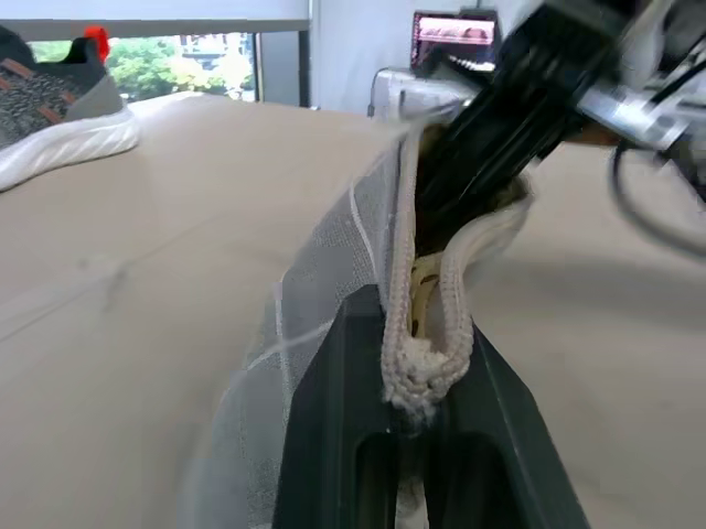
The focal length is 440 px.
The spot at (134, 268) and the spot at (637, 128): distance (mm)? 283
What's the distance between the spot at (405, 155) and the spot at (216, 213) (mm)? 283
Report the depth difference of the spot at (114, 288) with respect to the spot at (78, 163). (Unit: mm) -208
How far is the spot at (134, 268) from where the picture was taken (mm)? 285
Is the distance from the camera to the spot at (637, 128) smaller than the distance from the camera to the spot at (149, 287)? yes
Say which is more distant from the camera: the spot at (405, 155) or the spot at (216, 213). spot at (216, 213)
